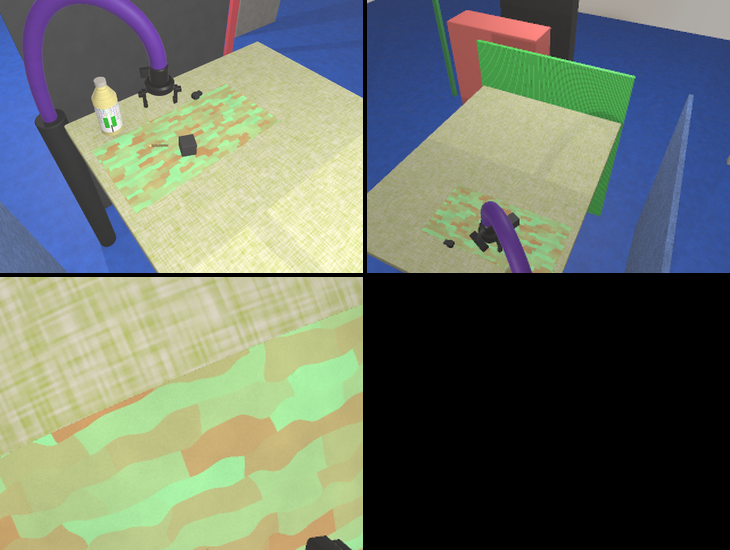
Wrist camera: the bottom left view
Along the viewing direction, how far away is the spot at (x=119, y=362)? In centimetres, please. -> Its depth is about 14.2 centimetres.
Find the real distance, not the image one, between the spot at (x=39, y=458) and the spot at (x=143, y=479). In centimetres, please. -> About 4.7 centimetres, straight-line.
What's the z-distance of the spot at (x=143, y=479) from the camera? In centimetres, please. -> 15.0 centimetres from the camera.
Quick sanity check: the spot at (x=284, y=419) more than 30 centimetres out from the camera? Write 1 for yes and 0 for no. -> 0
